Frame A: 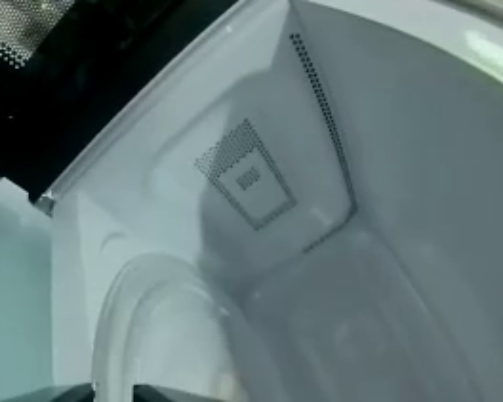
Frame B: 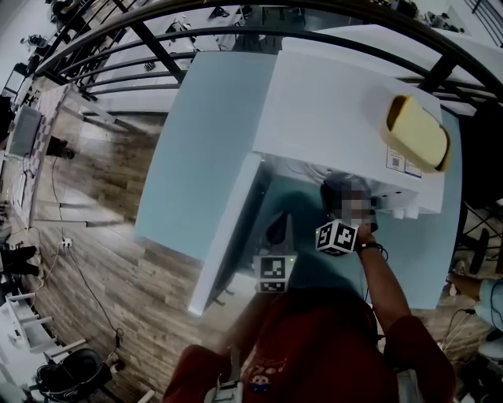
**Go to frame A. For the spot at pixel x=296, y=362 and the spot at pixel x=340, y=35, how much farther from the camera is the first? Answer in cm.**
around 16.0 centimeters

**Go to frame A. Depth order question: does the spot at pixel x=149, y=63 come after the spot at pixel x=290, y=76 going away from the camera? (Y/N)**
N

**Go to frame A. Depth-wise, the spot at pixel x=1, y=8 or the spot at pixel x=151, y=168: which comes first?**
the spot at pixel x=1, y=8

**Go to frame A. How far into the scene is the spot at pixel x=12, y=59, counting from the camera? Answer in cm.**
around 12.7 centimeters

